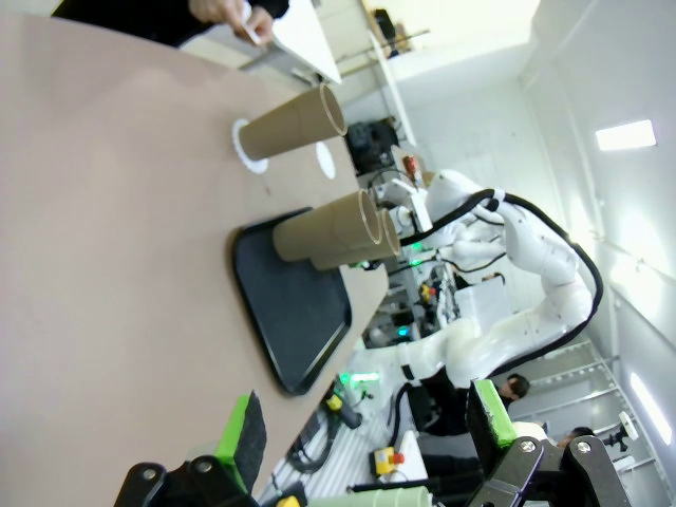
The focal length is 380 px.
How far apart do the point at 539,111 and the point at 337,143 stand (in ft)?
13.806

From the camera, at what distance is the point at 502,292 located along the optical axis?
2.457 meters

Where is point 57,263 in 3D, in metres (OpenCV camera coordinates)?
(-0.238, 0.003, 0.265)

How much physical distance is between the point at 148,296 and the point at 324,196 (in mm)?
580

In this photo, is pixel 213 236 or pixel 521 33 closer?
pixel 213 236

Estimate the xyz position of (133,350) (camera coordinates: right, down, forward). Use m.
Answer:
(-0.192, 0.085, 0.320)

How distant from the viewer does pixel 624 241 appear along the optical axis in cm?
306.4

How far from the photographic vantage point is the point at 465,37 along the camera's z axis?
324.7 centimetres

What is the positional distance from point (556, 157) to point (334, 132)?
15.197 feet

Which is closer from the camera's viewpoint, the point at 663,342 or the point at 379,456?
the point at 379,456

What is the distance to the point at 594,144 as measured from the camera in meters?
3.097

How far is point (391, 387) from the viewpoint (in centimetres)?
107.9

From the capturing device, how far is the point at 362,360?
1.099 metres

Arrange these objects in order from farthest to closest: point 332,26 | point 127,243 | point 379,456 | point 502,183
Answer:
point 502,183 → point 332,26 → point 379,456 → point 127,243

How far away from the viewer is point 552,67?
3311 millimetres

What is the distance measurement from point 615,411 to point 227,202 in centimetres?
430.0

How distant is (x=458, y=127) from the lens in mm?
4542

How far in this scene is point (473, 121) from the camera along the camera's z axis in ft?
14.646

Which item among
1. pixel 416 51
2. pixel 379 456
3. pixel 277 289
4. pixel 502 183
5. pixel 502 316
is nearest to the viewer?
pixel 277 289

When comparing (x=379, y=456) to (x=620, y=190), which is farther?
(x=620, y=190)

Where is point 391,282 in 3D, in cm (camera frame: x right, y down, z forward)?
(34.6, 15.0, 251.8)

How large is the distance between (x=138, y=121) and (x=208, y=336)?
10.45 inches

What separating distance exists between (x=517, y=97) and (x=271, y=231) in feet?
15.543
